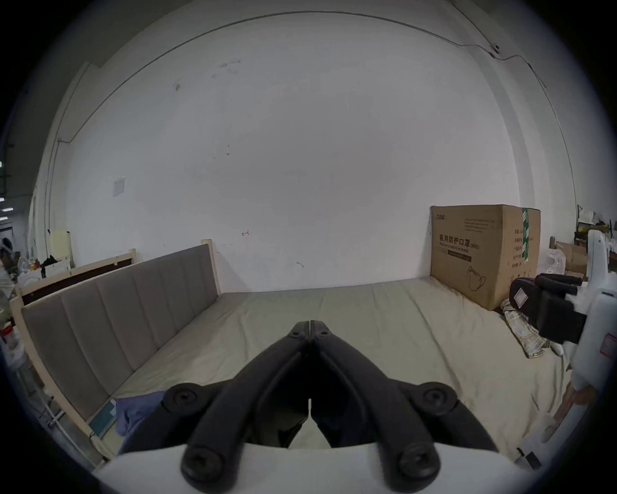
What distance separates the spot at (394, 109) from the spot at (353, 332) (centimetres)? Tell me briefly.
Straight line: 139.3 centimetres.
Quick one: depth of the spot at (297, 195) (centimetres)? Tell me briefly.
Approximately 106.4 centimetres.
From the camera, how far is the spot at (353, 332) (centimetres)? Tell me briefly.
Approximately 64.3 centimetres.
